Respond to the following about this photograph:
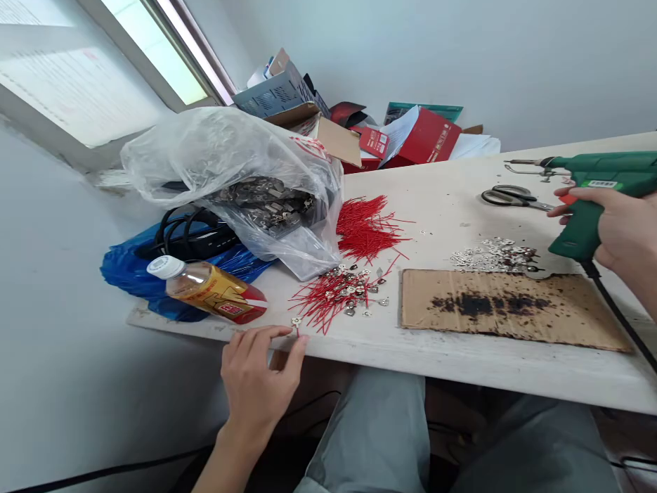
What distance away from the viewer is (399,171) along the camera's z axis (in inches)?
23.49

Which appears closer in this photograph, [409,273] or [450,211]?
[409,273]

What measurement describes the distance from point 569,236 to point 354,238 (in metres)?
0.287

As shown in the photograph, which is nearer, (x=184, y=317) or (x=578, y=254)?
(x=578, y=254)

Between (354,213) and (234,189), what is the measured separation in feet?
0.802

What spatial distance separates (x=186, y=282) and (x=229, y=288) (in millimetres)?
54

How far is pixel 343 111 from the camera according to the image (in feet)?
3.158

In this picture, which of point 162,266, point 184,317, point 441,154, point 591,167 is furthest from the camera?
point 441,154

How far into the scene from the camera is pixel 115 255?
10.44 inches

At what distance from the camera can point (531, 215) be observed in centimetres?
37.5

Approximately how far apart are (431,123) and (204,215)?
1049 mm

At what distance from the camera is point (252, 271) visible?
40.7 cm

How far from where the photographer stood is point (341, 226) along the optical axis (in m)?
0.457

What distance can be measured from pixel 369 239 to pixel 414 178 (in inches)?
10.97

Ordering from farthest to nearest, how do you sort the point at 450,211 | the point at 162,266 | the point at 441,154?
the point at 441,154 > the point at 450,211 > the point at 162,266

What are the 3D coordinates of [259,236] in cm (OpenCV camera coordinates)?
(-11.2, -2.1, 36.3)

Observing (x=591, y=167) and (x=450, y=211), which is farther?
(x=450, y=211)

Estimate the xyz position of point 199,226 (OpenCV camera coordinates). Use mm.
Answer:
(-234, -48, 403)

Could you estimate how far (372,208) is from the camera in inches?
19.30

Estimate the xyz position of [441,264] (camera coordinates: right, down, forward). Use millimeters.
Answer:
(172, 37, 347)

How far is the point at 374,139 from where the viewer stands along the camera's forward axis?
967 mm

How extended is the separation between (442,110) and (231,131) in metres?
1.125

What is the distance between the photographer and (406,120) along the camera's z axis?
38.94 inches
